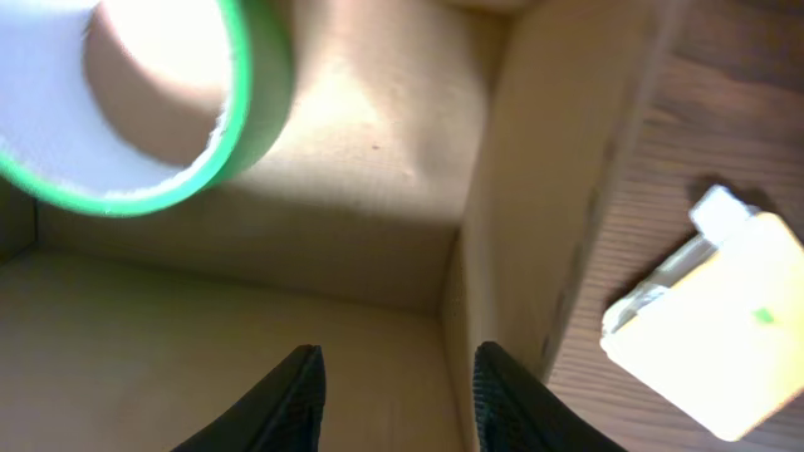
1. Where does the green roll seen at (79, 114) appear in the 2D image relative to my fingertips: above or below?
above
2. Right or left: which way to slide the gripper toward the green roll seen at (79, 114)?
left
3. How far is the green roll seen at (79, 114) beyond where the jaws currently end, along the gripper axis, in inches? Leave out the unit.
3.2
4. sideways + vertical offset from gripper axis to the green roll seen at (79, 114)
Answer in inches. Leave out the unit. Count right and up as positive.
[-4.7, 1.8]
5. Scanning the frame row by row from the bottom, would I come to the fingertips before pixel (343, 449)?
no
